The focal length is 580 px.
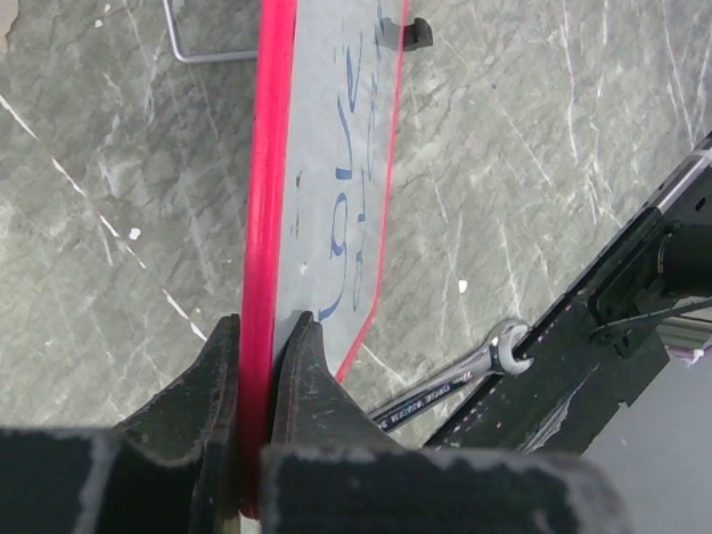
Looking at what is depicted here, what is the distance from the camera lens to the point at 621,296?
0.52m

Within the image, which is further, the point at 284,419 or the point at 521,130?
the point at 521,130

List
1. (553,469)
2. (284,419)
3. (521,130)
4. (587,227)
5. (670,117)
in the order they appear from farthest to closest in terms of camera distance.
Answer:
(670,117) → (587,227) → (521,130) → (284,419) → (553,469)

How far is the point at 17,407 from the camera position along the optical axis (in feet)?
1.00

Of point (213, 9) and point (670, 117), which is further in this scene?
point (670, 117)

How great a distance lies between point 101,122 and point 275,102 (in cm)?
25.7

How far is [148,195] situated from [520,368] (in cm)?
31.2

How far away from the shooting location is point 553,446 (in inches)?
19.54

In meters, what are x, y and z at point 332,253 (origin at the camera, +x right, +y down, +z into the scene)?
(-0.007, -0.004, 0.167)

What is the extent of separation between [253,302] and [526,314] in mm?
409

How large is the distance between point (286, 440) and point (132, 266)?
0.925 feet

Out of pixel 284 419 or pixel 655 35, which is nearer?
pixel 284 419

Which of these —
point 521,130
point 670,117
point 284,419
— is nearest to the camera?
point 284,419

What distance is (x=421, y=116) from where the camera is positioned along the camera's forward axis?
0.42 meters

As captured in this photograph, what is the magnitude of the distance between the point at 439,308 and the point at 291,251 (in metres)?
0.33

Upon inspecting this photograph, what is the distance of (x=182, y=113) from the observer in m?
0.34

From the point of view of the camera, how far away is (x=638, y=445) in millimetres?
552

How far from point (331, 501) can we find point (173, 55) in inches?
13.63

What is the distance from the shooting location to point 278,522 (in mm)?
32

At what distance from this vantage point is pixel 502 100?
0.45m

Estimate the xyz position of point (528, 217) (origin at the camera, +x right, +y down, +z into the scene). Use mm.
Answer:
(136, -40, 474)

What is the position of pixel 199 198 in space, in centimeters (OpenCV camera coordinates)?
(-9.6, -4.2, 34.6)

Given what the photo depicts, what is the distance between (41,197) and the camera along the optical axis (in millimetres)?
302
